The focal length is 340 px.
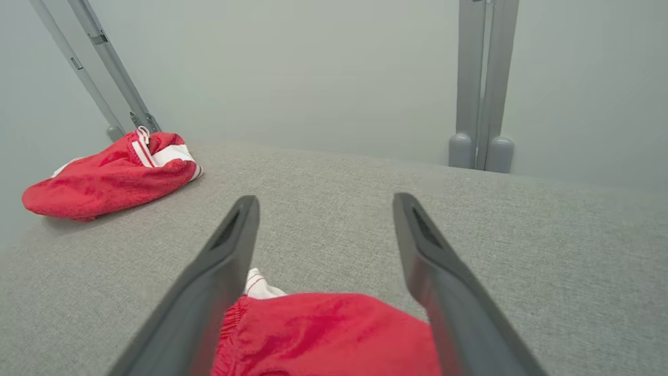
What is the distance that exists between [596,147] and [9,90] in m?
1.262

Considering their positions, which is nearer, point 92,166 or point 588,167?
point 92,166

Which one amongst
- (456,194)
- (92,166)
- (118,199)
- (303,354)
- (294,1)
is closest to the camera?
(303,354)

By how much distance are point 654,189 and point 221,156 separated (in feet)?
2.199

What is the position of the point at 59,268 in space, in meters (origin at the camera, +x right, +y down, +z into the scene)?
(-0.302, 0.089, 0.348)

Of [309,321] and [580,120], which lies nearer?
[309,321]

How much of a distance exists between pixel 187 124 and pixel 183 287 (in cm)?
105.9

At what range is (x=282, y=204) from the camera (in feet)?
1.171

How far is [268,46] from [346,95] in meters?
0.197

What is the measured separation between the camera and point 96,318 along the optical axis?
11.14 inches

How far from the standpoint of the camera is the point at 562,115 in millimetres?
535

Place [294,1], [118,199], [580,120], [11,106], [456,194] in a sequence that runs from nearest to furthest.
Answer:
[456,194], [118,199], [580,120], [294,1], [11,106]

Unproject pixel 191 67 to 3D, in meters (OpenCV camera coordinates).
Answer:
(-0.370, -0.314, 0.843)

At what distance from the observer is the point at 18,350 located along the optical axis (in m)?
0.277

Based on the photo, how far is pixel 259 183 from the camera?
398 millimetres

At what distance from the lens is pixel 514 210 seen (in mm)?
303

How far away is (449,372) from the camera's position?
69 mm

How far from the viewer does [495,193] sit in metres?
0.327

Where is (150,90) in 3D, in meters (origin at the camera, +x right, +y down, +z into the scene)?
(-0.566, -0.302, 0.989)

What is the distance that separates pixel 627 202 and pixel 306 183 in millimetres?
295

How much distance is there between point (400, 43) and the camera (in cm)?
57.2

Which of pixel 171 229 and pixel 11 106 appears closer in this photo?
pixel 171 229

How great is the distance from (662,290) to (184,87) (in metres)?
0.994
